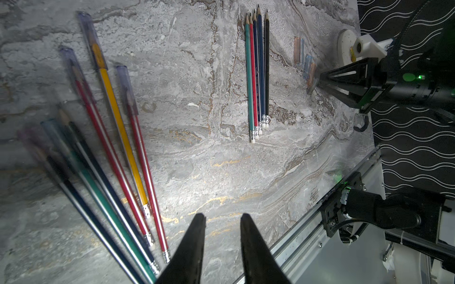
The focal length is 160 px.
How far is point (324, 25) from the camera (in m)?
0.374
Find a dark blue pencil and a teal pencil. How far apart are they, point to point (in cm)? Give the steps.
Dark blue pencil: at (259, 16), depth ≈ 25.7 cm
Teal pencil: at (247, 22), depth ≈ 24.4 cm
Difference across the image ≈ 2.9 cm
Depth difference = 25.7 − 24.4 = 1.3 cm
Total distance = √(difference across the image² + depth difference²) = √(2.9² + 1.3²) = 3.2 cm
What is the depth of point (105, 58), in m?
0.154
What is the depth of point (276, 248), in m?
0.271
